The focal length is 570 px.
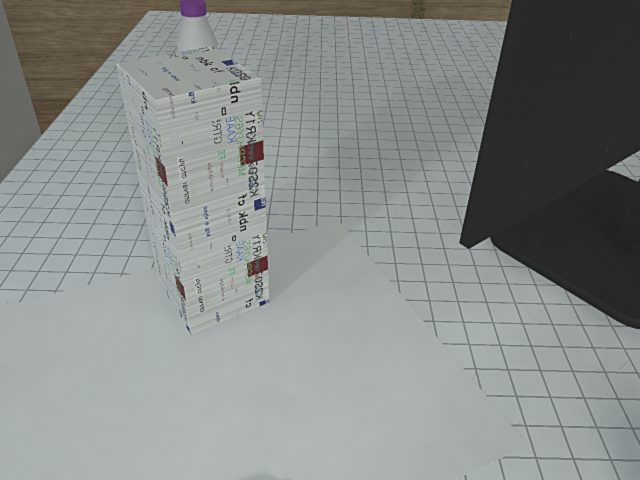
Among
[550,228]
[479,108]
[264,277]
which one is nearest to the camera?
[264,277]

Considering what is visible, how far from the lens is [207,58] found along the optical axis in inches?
15.39

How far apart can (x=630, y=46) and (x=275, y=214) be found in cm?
34.6

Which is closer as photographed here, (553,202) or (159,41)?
(553,202)

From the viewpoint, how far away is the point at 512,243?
1.791 feet

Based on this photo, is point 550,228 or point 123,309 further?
point 550,228

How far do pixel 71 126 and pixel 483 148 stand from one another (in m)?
0.59

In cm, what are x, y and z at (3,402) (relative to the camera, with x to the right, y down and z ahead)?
(-22.0, 11.3, 40.0)

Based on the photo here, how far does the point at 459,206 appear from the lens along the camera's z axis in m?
0.61

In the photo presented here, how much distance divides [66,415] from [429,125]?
0.56 metres

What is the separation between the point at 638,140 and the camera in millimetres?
459

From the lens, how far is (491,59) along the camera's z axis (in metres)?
0.97

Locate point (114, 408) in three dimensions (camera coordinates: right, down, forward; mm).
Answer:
(-142, 117, 398)

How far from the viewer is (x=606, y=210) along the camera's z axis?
59.5 centimetres

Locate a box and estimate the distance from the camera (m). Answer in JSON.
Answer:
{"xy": [201, 180], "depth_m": 0.382}

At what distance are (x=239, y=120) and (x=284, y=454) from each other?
0.22m

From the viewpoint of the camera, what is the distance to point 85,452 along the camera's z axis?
1.217 ft

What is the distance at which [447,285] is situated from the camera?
1.675ft
